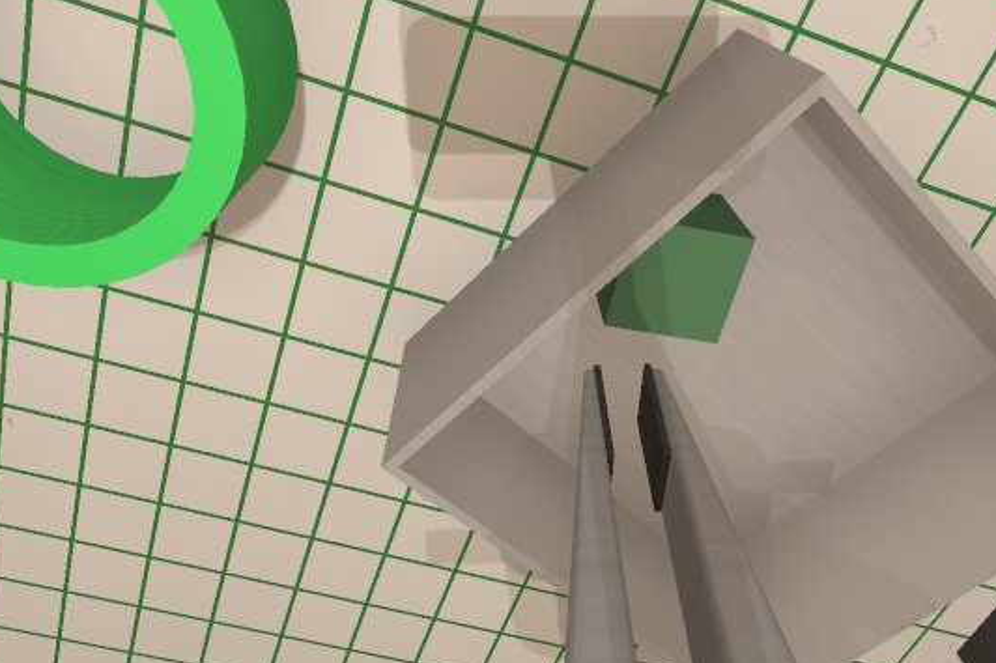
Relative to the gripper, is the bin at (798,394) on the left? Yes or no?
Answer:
no
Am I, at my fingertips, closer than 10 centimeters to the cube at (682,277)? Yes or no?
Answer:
yes
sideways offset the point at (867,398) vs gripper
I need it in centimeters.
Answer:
About 10.1 centimeters to the right, I think.
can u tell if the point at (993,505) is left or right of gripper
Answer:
The answer is right.
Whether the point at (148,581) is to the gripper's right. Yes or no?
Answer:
no
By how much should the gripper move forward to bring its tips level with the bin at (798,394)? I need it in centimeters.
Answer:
6.7 centimeters more.
